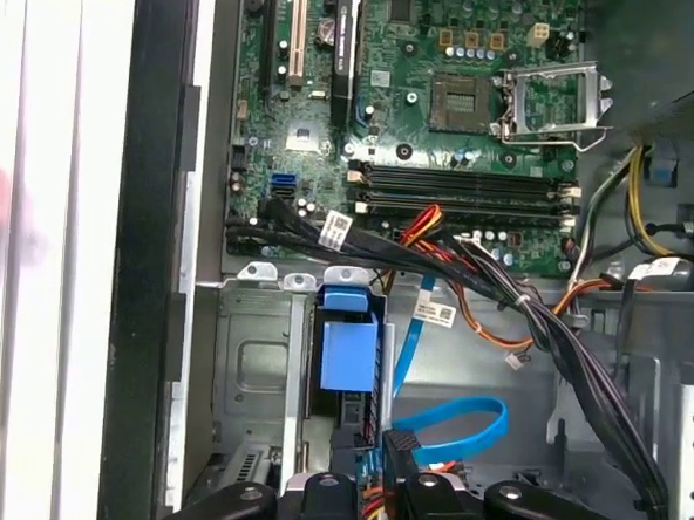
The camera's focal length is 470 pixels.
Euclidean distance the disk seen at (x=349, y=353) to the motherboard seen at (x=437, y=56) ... 0.247 m
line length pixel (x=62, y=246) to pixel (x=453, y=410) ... 0.290 m
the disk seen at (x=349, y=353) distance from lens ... 0.180 m
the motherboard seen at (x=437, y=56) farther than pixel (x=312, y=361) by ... 0.151 m
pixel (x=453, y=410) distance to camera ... 0.231 m
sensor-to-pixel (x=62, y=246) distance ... 0.331 m
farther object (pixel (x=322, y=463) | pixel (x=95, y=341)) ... pixel (x=95, y=341)
